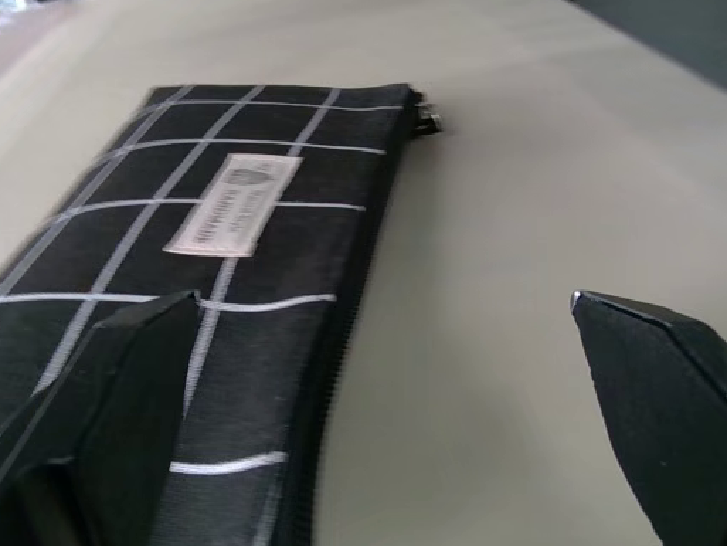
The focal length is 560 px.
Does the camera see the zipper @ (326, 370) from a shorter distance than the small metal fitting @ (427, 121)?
Yes

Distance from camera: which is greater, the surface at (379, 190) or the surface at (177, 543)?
The surface at (379, 190)

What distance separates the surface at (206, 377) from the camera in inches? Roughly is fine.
5 inches

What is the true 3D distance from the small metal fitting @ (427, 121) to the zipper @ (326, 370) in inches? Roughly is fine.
6 inches

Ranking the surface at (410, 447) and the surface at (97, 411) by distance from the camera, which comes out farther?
The surface at (410, 447)

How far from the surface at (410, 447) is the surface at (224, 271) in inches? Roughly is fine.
3 inches

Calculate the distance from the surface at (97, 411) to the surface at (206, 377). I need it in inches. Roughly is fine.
3 inches

